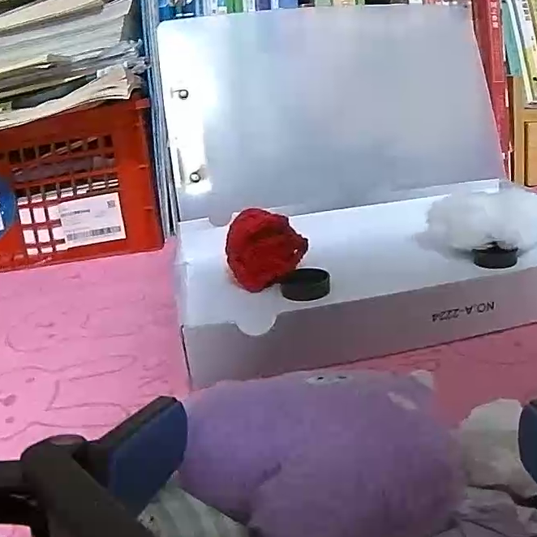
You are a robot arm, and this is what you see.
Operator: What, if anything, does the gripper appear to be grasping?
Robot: It does not appear to be grasping anything, although a soft purple object lies directly in front of it.
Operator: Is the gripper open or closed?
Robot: It is open.
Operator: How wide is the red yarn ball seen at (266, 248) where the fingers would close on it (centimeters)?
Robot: ~5.3 cm
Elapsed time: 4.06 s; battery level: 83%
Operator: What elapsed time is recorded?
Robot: 4.06 s
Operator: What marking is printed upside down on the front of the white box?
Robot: The text "NO.A-2224"
